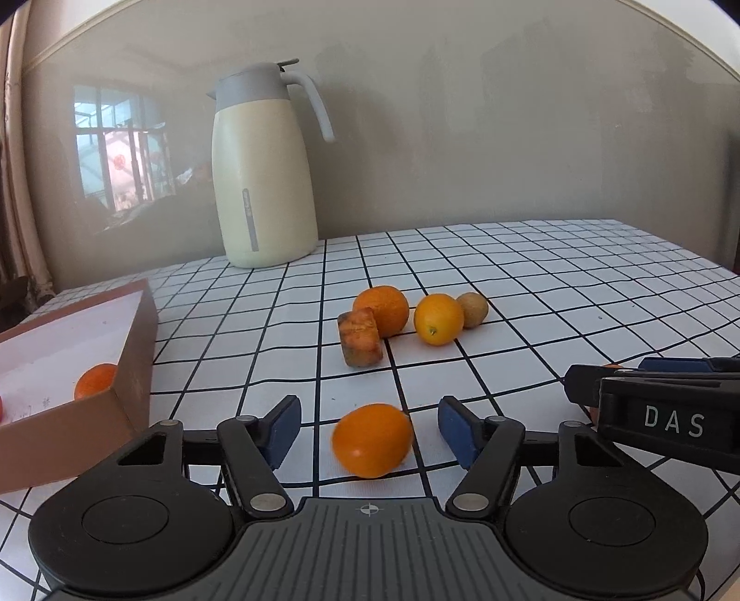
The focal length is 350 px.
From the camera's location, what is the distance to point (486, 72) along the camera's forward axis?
44.9cm

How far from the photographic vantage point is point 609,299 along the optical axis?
26.5cm

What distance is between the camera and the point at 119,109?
410mm

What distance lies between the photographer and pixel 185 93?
1.387 feet

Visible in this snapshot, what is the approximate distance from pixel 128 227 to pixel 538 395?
66.5 cm

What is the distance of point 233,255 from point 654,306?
19.19 inches

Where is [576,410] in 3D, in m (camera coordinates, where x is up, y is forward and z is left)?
(-0.048, 0.158, -0.111)

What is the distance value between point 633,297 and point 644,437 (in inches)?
10.46

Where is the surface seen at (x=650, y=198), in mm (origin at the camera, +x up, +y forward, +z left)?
(276, 556, -635)

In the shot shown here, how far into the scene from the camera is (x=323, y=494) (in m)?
0.134

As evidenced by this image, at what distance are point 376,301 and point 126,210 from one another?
55.1 cm

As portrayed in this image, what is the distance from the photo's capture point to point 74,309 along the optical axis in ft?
0.861

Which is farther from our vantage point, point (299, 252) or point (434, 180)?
point (434, 180)

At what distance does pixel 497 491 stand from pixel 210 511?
58 millimetres

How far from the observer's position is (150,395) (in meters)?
0.204

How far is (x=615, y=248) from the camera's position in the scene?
39.3 cm

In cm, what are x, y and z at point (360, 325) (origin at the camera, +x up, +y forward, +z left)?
(-0.3, 20.7, 0.6)

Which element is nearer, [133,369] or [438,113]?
[133,369]

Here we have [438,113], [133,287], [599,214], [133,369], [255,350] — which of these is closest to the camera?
[133,369]

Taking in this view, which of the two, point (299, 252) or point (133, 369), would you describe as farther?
point (299, 252)

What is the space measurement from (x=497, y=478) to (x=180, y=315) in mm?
341

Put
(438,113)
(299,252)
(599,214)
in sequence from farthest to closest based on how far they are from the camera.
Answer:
1. (599,214)
2. (438,113)
3. (299,252)

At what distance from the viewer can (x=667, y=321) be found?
21.6 cm
